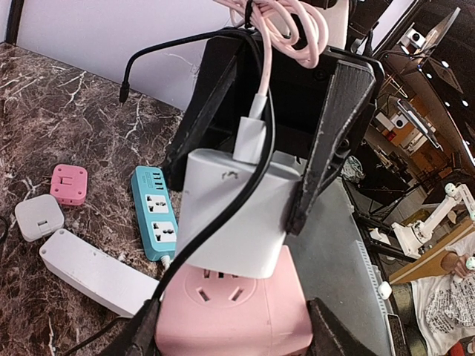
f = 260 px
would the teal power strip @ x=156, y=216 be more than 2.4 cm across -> Yes.
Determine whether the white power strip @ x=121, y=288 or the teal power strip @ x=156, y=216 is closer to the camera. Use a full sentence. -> Of the teal power strip @ x=156, y=216 and the white power strip @ x=121, y=288, the one nearer the lens is the white power strip.
